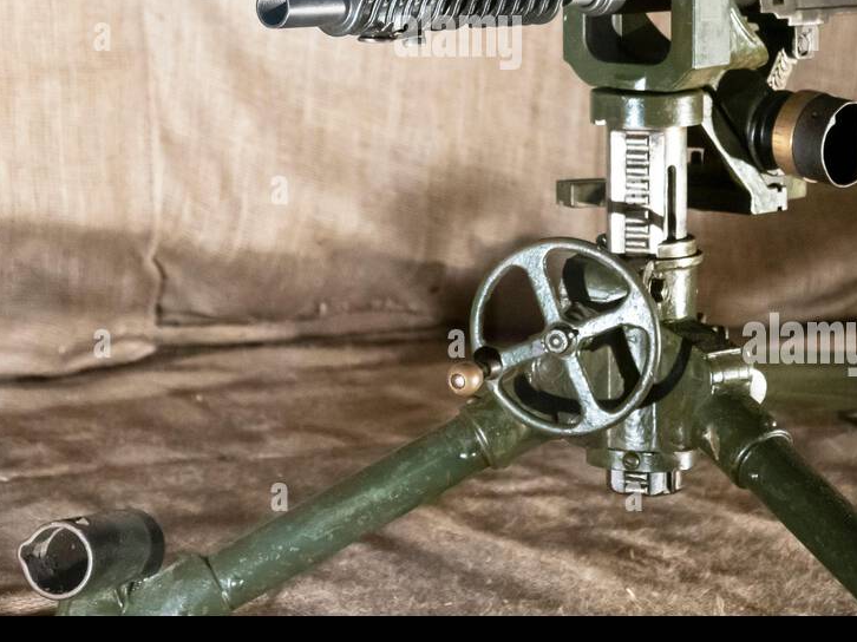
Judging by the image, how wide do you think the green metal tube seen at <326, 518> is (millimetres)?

41 mm

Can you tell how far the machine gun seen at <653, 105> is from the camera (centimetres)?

220.2 cm

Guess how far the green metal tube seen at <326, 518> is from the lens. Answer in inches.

85.2 in

